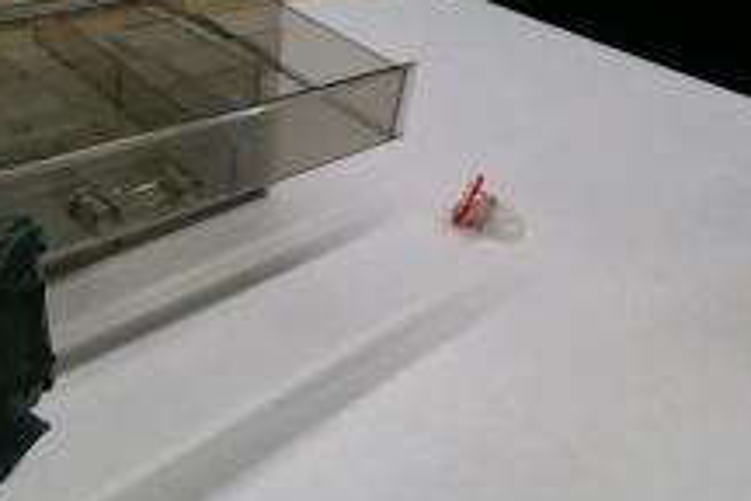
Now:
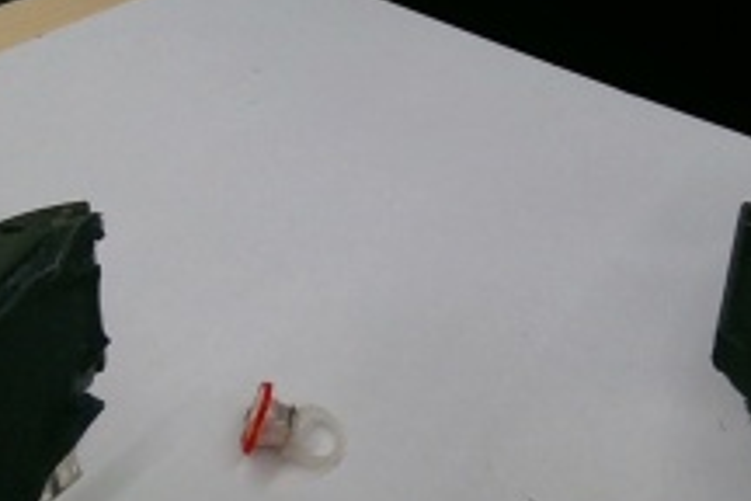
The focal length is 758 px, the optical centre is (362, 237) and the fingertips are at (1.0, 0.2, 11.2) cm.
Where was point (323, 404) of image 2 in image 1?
[513, 206]
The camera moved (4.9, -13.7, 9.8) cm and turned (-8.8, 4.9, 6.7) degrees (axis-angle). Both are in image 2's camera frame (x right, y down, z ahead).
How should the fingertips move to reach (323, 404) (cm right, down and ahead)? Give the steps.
In image 1: (513, 206)
Lens distortion: small
Without the rotation = (513, 206) rotated by (8.8, -4.9, -6.7) degrees = (437, 75)
Disparity in y = 75 - 404 = -329 px
Pixels from centre = 75 - 237 = -162 px
Depth = (focal length * move down - pixels from centre * move ahead) / disparity = (758 * (-13.7) - (-162) * 9.8) / (-329) = (-10384.6 - (-1587.6)) / (-329) = -8797 / (-329) = 26.7 cm
Right of the camera = (x - centre x) * depth / focal length = (323 - 362) * 26.7 / 758 = -1.4 cm
Down from the camera = (y - centre y) * depth / focal length = (404 - 237) * 26.7 / 758 = 5.9 cm
From the fingertips = (right, down, depth) - fingertips = (-1.4, 5.9, 26.7) - (1.0, 0.2, 11.2) = (-2.4, 5.7, 15.5) cm
Would the fingertips close on that exact spot? no
